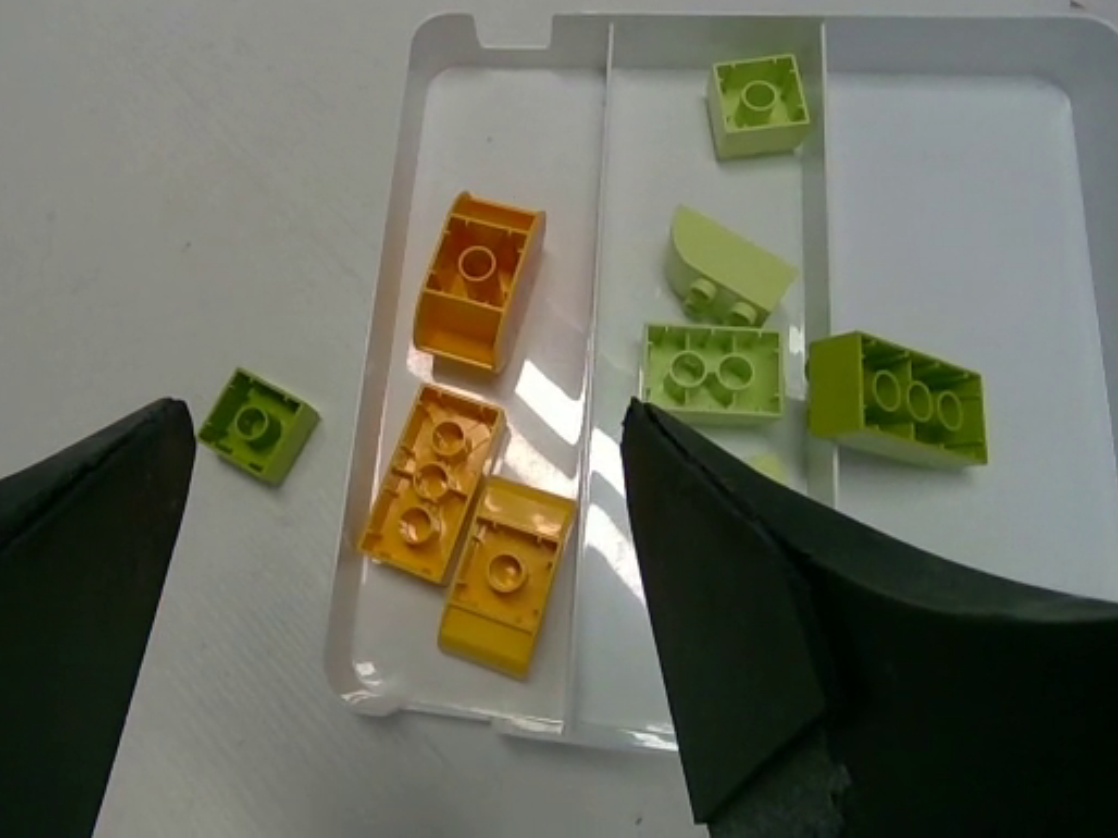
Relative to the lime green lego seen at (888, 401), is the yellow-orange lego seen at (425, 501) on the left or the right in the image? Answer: Left
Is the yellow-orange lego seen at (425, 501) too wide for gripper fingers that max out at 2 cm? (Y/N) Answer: Y
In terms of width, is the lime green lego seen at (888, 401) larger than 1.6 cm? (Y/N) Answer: Y
